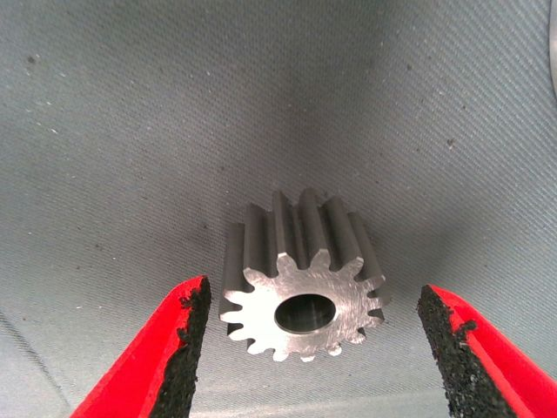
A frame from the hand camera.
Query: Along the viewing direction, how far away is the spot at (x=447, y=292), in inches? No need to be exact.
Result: roughly 4 in
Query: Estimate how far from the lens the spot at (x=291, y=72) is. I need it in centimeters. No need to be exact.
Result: roughly 7 cm
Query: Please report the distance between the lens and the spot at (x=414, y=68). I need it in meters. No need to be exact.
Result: roughly 0.07 m
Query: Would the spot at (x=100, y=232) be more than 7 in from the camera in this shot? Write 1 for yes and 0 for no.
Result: 0
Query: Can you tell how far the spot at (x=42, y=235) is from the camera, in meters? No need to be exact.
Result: roughly 0.09 m
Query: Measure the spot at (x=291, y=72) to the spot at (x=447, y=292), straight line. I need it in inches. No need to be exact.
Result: roughly 3 in
